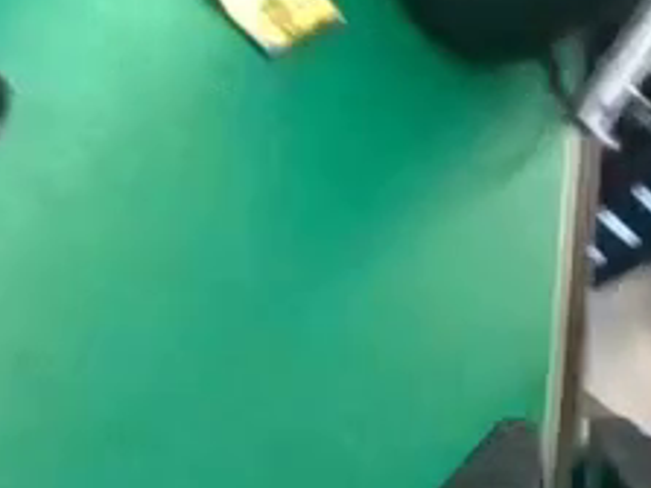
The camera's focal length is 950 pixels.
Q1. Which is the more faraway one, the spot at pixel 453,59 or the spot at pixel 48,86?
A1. spot at pixel 453,59

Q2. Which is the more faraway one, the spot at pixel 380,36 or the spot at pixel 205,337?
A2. spot at pixel 380,36

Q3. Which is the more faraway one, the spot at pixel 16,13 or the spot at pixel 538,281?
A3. spot at pixel 538,281

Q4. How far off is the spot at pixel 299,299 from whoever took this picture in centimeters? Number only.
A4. 42.4

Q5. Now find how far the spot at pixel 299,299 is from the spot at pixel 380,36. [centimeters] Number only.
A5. 20.2

